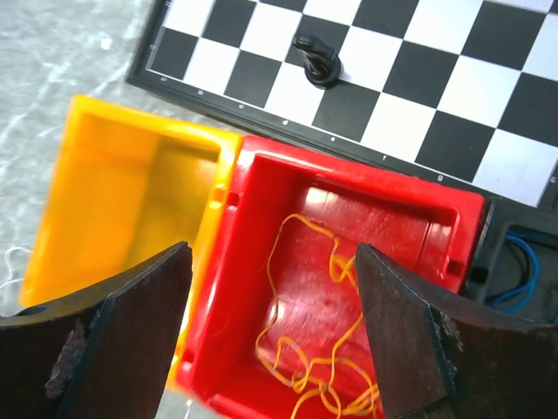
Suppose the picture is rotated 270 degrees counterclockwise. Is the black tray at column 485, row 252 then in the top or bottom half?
Bottom
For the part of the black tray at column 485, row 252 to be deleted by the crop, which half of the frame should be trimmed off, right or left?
Right
